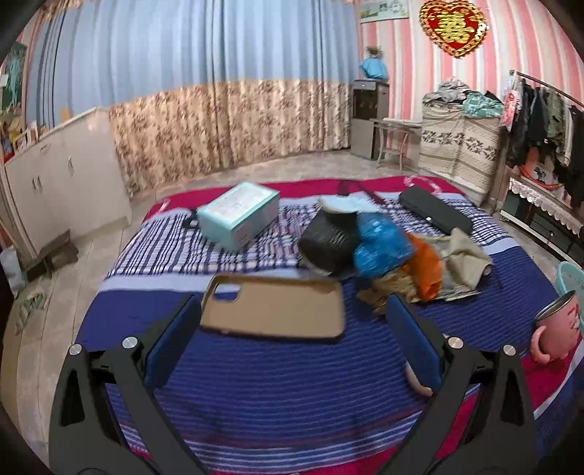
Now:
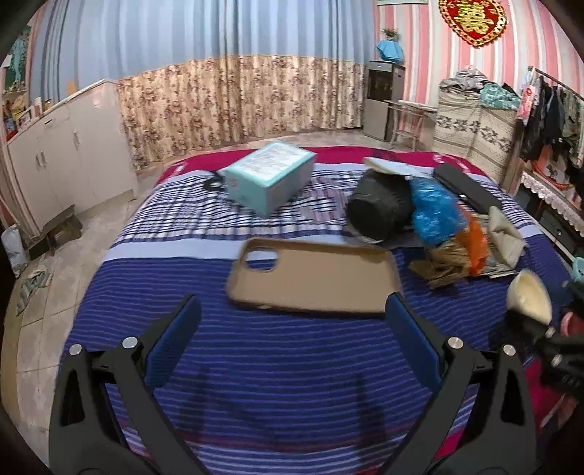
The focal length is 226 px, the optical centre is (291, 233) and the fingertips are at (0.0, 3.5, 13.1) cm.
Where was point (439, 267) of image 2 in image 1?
[383, 295]
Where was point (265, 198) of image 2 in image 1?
[230, 238]
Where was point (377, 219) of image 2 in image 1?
[324, 255]
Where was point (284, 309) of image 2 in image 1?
[244, 334]
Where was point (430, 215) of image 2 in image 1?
[370, 250]
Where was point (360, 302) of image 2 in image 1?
[309, 329]
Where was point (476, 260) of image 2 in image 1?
[427, 286]
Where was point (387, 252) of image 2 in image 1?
[336, 283]
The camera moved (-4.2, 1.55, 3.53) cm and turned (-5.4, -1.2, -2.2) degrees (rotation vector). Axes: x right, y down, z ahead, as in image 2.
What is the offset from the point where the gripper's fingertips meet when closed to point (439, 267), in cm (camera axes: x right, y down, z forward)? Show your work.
Same point in image 1: (383, 295)
Lens distortion: too large to triangulate
Estimated depth ≈ 17.2 cm
Right of the camera ≈ 13.4 cm
Down from the camera ≈ 3.1 cm
From the fingertips = (right, down, depth) - fingertips = (13.4, 3.1, 17.2) - (0.0, 3.5, 13.1) = (13.4, -0.4, 4.1) cm
Between the fingers? no
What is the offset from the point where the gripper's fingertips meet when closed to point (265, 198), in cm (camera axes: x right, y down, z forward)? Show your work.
Same point in image 1: (230, 238)
Lens distortion: small
With the camera's turn undone = (230, 238) rotated by (5.4, 1.2, 2.2) degrees = (235, 214)
Parallax in x = 235 - 265 = -30 px
Pixels from centre = 235 - 291 = -56 px
Depth = (focal length × move right - pixels from centre × move ahead) / parallax = (226 × (-4.2) - (-56) × 3.53) / (-30) = (-949.2 - (-197.68)) / (-30) = -751.52 / (-30) = 25.1 cm
Right of the camera = (x - centre x) × depth / focal length = (265 - 291) × 25.1 / 226 = -2.9 cm
Down from the camera = (y - centre y) × depth / focal length = (198 - 233) × 25.1 / 226 = -3.9 cm
From the fingertips = (right, down, depth) - fingertips = (-2.9, -3.9, 25.1) - (0.0, 3.5, 13.1) = (-2.9, -7.4, 12.0) cm
Between the fingers? no
